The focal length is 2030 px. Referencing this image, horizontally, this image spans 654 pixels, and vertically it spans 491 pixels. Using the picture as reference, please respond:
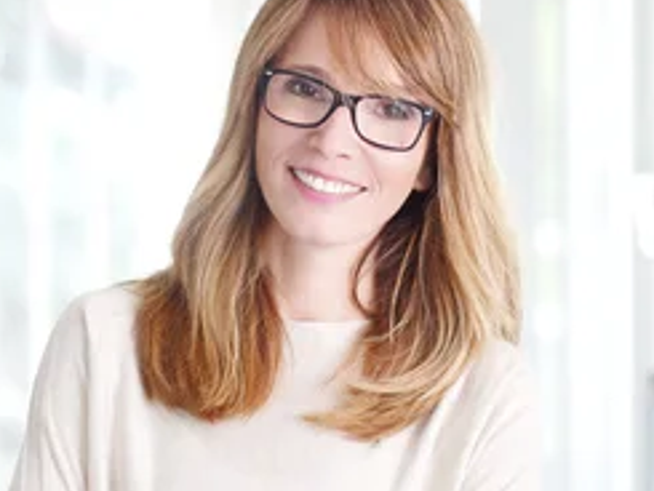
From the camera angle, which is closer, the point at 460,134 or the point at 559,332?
the point at 460,134

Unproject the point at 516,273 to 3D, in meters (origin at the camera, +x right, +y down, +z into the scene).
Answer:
(0.18, 0.03, 1.96)

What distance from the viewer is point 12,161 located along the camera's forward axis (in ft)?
7.82

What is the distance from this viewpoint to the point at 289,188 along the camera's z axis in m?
1.83

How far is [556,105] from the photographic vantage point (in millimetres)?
2488

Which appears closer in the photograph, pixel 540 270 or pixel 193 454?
pixel 193 454

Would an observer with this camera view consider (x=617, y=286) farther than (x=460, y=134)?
Yes

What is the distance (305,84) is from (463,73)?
0.47 feet

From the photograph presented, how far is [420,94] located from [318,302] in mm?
218

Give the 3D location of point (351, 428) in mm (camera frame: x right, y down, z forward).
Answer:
(22, 164, 1820)

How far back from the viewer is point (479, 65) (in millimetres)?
1879

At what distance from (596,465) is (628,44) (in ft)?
1.69

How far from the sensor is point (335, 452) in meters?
1.82

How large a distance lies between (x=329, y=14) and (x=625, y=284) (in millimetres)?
775

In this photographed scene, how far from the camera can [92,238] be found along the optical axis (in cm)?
239

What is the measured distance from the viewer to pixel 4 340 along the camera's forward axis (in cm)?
237

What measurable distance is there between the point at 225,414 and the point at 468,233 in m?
0.28

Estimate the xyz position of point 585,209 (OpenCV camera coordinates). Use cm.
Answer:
(31, -4, 249)

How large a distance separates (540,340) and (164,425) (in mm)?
779

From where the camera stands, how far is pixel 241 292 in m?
1.88

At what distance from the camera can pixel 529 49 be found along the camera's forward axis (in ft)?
8.13
